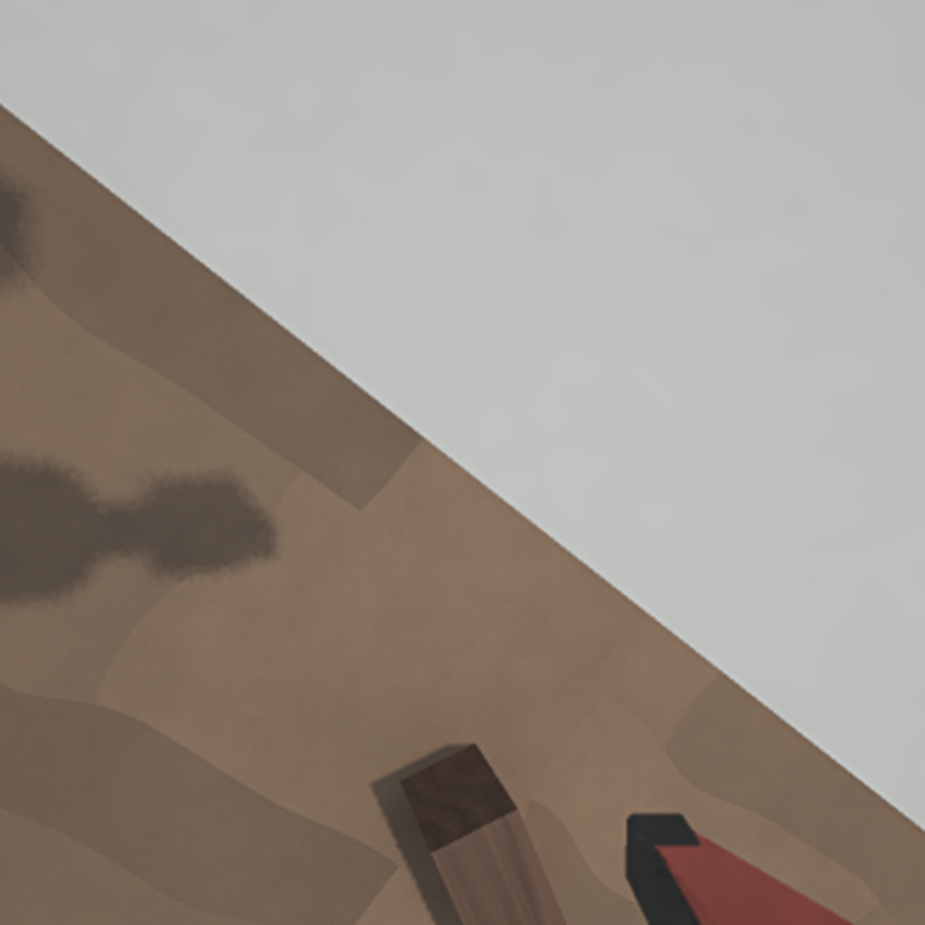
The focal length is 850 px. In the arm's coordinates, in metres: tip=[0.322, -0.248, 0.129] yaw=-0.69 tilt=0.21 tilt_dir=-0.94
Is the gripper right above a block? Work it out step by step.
Block: at (480, 844)
Going straight down, the gripper lands at: (241, 561)
Offset right in the picture ≈ 0.055 m
Offset up in the picture ≈ -0.069 m
Picture right, in the arm's axes = (cos(yaw), sin(yaw)) = (cos(-0.69), sin(-0.69)) = (0.771, -0.637)
Picture up, in the arm's axes = (-sin(yaw), cos(yaw)) = (0.637, 0.771)
Move = offset right * picture right + offset up * picture up = 0.055 * (0.771, -0.637) + (-0.069) * (0.637, 0.771) = (-0.002, -0.088) m
Goal = tip + move = (0.322, -0.248) + (-0.002, -0.088) = (0.320, -0.336) m
Length of the move = sqrt((-0.002)^2 + (-0.088)^2) = 0.088 m
Lined up (within 0.02 m)? 0.088 >= 0.02, so no
